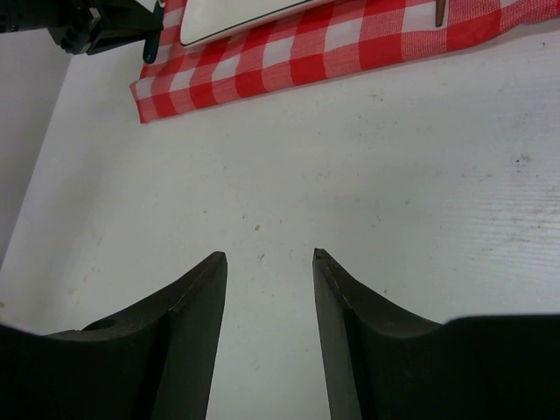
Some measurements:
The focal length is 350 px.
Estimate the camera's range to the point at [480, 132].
228 mm

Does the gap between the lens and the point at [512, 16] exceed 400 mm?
no

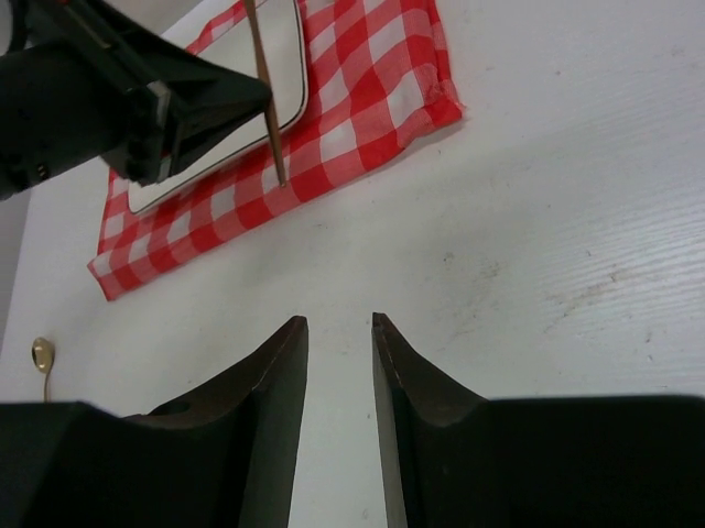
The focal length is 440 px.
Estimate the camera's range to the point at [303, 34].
404 mm

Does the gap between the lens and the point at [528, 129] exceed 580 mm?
no

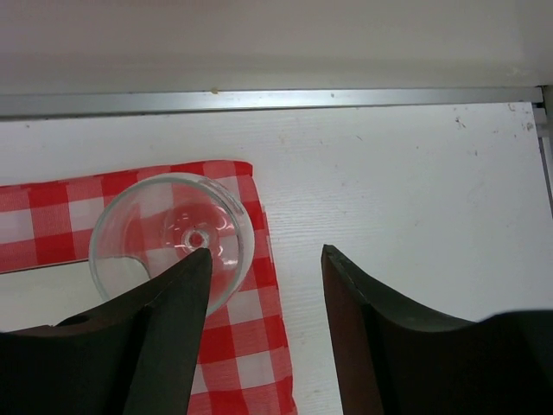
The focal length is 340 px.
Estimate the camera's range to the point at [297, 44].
296 mm

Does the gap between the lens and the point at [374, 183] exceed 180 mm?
yes

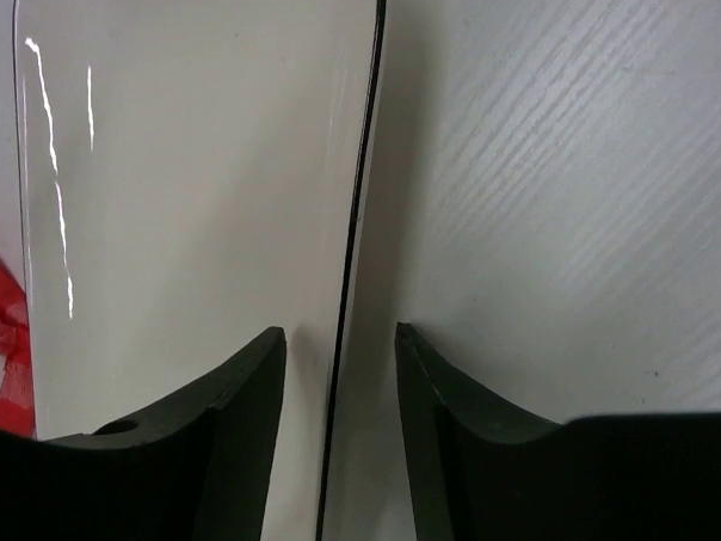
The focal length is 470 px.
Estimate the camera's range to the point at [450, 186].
137 mm

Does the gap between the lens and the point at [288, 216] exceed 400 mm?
no

